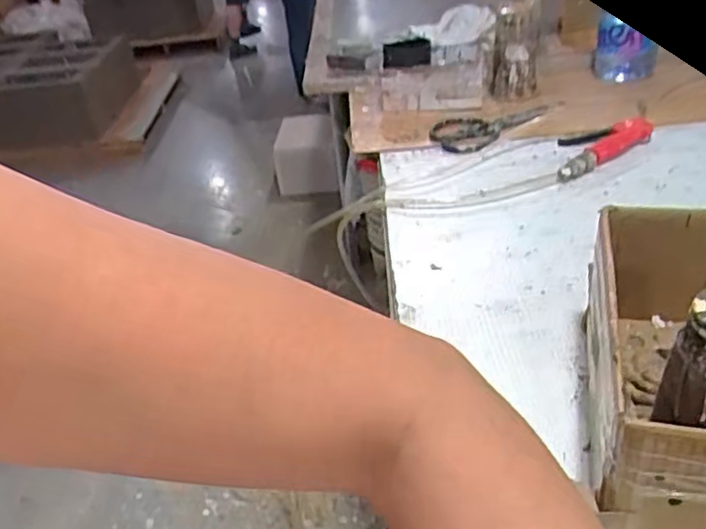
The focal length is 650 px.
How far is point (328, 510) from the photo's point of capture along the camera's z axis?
1460 mm

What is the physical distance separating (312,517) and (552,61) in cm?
108.2

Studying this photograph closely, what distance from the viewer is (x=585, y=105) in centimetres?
101.8

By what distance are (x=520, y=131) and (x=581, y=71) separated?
0.282m

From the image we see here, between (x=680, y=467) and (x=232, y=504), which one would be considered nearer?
(x=680, y=467)

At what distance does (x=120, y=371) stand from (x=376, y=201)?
70.3 centimetres

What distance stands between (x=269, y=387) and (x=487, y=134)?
839mm

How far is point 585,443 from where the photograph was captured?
0.511m

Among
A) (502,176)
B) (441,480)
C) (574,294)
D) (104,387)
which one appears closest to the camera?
(104,387)

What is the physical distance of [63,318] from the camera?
0.172 m

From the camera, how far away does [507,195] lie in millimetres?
843

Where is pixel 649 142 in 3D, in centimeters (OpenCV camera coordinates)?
(40.8, -16.8, 89.8)

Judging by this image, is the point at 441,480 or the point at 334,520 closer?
the point at 441,480

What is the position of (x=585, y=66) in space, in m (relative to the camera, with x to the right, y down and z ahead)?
(0.410, -0.350, 1.151)

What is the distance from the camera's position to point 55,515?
1.551 metres

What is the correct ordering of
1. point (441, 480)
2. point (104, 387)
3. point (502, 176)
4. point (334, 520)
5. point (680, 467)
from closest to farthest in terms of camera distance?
point (104, 387)
point (441, 480)
point (680, 467)
point (502, 176)
point (334, 520)

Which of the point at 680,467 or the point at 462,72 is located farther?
the point at 462,72

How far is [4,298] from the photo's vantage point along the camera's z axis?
16.2 cm

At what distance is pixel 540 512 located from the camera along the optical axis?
23.9 cm

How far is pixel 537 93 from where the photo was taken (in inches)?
44.15

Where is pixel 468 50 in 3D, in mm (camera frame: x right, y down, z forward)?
(203, -376, 1143)

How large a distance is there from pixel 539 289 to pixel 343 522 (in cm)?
98.1

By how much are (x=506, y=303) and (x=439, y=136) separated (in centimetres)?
41.5
